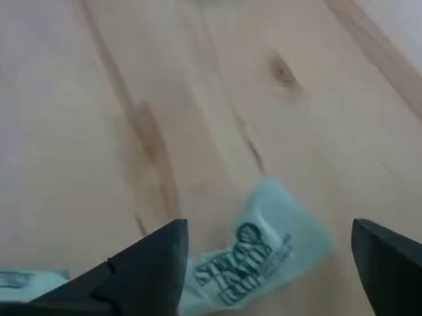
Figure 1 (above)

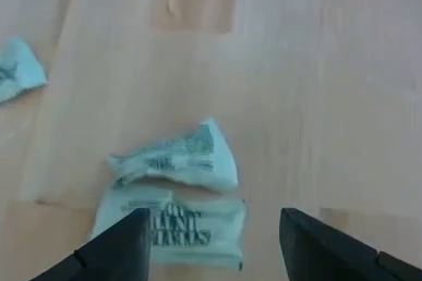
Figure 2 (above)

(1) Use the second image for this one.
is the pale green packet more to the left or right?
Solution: left
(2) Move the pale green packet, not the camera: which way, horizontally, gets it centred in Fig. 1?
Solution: left
